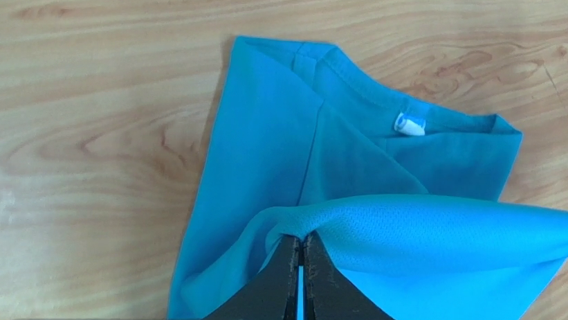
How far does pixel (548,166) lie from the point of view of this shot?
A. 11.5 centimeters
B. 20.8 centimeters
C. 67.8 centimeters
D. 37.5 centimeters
D.
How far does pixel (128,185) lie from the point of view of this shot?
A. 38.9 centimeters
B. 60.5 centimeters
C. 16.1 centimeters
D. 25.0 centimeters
D.
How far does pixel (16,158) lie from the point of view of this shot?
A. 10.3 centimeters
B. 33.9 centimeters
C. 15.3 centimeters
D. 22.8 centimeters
D.
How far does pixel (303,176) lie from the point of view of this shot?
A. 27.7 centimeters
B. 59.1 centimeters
A.
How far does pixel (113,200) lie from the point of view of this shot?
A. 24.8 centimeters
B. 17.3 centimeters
A.
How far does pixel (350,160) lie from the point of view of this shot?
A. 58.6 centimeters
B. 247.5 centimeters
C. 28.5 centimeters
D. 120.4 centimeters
C.
